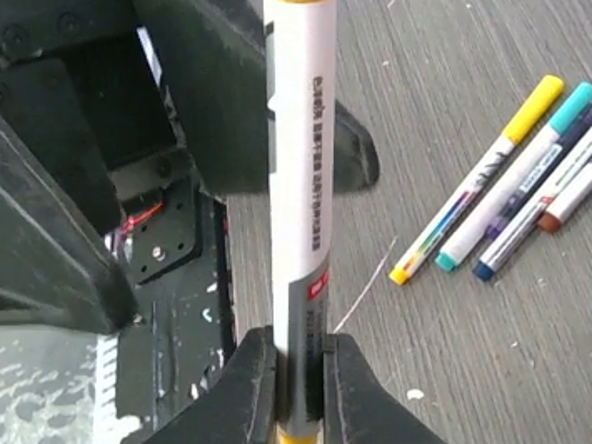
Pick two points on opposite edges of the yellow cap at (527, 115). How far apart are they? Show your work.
True size: about 4.1 cm
Endpoints: (509, 138), (558, 79)
Size in pixels = sqrt((558 - 509)^2 + (138 - 79)^2) = 77 px
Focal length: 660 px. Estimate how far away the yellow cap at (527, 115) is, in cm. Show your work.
Distance from the camera = focal length * true size / size in pixels = 660 * 4.1 / 77 = 35.1 cm
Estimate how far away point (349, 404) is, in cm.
9.7
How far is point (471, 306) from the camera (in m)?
0.341
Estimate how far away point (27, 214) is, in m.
0.110
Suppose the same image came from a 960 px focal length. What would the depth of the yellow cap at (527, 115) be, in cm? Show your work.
Distance from the camera = focal length * true size / size in pixels = 960 * 4.1 / 77 = 51.1 cm
